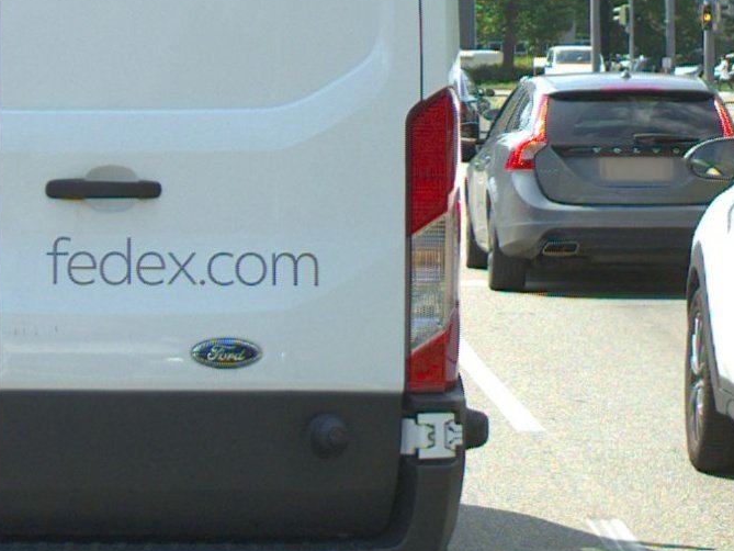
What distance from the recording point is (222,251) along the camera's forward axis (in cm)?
758

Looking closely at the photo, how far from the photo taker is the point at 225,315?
7.55 meters

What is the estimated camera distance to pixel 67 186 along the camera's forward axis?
755cm

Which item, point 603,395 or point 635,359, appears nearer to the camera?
point 603,395

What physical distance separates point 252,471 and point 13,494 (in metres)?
0.49

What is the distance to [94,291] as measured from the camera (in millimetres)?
7570

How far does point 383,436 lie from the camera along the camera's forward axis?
762 cm

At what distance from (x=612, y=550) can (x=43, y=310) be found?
466cm

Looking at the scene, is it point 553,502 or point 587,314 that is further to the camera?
point 587,314

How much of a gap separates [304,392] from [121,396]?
1.21 ft

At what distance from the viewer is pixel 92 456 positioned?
7.56 metres

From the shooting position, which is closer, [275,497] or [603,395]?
[275,497]

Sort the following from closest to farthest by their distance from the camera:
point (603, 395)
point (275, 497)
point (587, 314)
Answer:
point (275, 497)
point (603, 395)
point (587, 314)

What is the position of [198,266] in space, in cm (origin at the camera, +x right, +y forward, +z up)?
(-34, 758, 2)

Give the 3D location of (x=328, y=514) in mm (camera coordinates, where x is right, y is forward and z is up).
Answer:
(-78, 7607, -477)

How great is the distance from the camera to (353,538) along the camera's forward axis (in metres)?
7.55

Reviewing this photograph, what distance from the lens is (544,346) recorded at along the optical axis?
788 inches

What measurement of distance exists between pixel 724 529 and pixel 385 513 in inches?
202

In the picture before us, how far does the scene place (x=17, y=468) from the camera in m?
7.59

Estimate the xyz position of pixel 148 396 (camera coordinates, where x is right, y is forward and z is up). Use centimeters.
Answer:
(-44, 754, -24)

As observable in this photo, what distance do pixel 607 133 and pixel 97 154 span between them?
665 inches

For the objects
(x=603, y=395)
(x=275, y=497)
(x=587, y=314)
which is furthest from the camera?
(x=587, y=314)

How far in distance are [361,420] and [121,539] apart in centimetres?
54
